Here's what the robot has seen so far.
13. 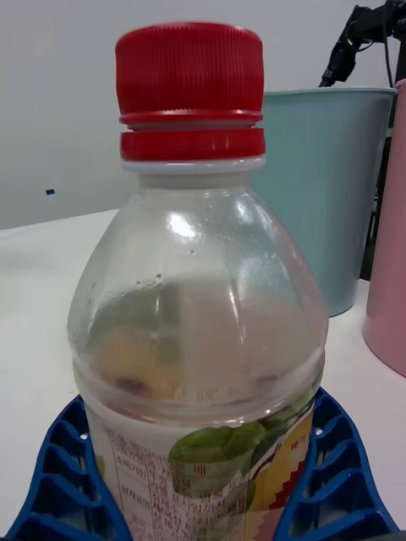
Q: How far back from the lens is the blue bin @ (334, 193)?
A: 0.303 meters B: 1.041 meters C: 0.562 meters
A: A
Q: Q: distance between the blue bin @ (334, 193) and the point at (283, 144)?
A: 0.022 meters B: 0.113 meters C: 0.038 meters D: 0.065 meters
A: D
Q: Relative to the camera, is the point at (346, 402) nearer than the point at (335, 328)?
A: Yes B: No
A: A
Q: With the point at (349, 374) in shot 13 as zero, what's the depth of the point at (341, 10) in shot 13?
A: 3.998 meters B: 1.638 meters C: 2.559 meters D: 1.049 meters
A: B
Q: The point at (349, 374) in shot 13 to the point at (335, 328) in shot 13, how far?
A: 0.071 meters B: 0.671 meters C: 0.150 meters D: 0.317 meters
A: A
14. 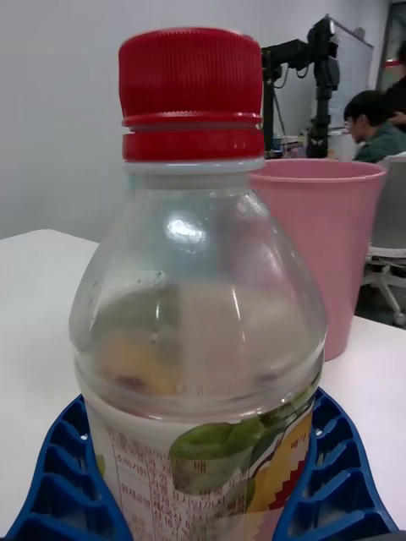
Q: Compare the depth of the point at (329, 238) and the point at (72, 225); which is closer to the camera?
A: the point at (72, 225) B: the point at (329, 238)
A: B
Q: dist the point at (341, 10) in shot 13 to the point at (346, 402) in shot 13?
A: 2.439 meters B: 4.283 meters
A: A
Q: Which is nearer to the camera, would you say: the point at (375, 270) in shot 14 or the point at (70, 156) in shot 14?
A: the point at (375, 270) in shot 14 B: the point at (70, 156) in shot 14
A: B
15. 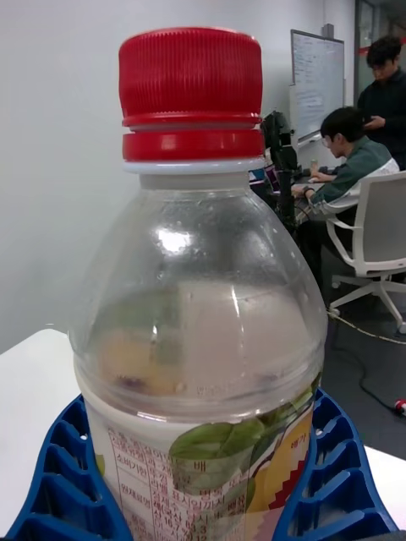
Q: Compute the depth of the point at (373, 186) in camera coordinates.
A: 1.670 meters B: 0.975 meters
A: A
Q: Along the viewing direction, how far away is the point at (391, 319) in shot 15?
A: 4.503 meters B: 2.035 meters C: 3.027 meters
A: B
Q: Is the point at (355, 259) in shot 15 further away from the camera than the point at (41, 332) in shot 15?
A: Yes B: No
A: A
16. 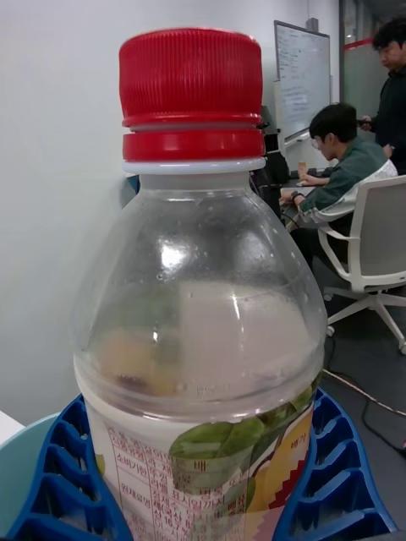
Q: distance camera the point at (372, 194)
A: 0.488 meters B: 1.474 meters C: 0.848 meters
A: B
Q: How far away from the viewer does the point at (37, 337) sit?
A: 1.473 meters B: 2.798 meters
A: A
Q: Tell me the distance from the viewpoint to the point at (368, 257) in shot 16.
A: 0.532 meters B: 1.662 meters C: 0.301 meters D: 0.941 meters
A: B
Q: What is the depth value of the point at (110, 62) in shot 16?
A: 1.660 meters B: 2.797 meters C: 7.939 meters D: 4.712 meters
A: A
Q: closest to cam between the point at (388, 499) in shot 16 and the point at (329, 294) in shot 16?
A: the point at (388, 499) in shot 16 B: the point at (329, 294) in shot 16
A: A
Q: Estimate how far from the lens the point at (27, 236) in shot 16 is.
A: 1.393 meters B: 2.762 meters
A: A
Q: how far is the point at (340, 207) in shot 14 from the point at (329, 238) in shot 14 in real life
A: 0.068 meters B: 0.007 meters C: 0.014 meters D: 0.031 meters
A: D
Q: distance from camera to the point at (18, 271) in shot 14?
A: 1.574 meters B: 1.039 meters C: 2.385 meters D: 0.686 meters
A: D
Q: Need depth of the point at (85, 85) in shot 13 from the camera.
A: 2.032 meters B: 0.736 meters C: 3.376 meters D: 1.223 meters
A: D
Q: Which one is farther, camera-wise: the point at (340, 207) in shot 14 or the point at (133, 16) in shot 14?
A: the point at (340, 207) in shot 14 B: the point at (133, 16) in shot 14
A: B
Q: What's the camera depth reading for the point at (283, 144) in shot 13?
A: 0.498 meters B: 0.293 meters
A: B
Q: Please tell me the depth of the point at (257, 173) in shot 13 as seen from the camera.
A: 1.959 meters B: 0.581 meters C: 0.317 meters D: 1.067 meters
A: C
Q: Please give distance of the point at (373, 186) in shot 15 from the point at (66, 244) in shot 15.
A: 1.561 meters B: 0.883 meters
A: A
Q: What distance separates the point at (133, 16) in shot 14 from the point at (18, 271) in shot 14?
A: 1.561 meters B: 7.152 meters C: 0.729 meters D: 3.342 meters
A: A
